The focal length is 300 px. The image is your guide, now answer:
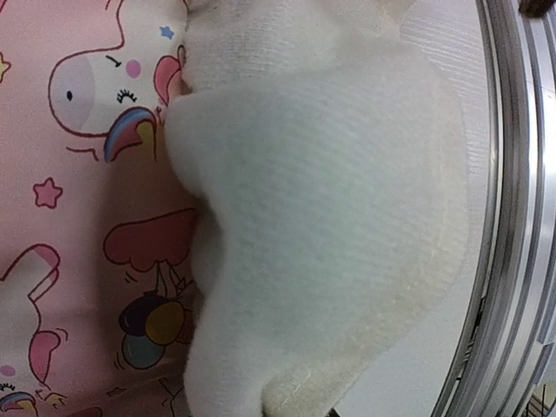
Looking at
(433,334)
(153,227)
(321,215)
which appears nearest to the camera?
(321,215)

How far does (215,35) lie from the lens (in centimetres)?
6.3

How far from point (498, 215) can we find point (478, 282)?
0.05 metres

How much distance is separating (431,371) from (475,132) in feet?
0.57

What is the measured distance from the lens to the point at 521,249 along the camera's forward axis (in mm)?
157

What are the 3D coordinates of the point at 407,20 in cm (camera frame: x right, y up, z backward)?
(8.9, 11.8, -15.2)

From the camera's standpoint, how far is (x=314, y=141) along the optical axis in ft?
0.14

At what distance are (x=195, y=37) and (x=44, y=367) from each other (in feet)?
0.31

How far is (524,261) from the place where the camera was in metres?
0.16

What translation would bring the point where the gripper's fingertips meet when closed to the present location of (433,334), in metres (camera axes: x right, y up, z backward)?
(0.115, -0.040, -0.079)

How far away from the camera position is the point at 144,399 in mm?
76

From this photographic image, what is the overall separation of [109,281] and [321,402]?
0.185ft

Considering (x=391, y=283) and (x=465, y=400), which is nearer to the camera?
(x=391, y=283)

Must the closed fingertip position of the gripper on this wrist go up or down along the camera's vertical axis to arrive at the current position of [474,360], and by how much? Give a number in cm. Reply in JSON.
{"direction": "down", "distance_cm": 7.2}

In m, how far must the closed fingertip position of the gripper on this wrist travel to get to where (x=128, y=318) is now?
0.05

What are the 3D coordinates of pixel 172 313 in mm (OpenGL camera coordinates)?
(-27, -31, -77)

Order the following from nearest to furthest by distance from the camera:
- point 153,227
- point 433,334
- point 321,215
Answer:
point 321,215 < point 153,227 < point 433,334

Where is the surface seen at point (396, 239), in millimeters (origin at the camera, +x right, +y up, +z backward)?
(20, -6, -44)

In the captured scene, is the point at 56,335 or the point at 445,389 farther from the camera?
the point at 445,389

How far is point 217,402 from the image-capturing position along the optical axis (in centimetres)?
4.8

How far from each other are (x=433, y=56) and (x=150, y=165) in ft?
0.60

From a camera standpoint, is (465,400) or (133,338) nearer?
(133,338)

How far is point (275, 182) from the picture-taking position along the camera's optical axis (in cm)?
4.4

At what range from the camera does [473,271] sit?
168 mm

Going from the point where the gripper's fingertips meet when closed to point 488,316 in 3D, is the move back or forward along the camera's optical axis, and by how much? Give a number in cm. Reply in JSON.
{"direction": "forward", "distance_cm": 7.6}

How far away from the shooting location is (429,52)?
15.4 cm

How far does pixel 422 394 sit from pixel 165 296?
8.62 inches
